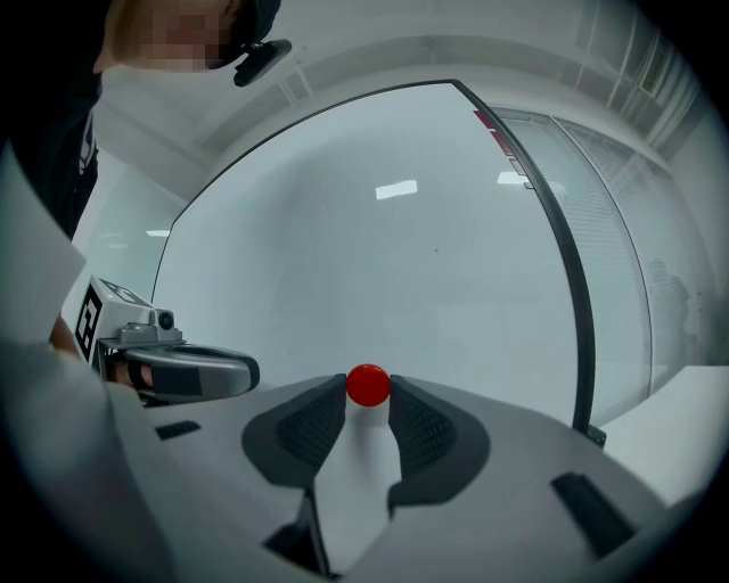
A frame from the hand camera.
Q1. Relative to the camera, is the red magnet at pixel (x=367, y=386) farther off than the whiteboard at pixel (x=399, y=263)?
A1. no

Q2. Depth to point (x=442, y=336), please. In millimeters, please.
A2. 127 mm

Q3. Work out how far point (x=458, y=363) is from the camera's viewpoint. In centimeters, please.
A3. 11.9 cm

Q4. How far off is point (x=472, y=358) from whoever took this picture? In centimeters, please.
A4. 11.6 cm

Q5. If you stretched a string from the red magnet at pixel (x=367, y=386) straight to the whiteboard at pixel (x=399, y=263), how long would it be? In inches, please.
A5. 4.1 in

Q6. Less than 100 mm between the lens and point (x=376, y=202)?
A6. no

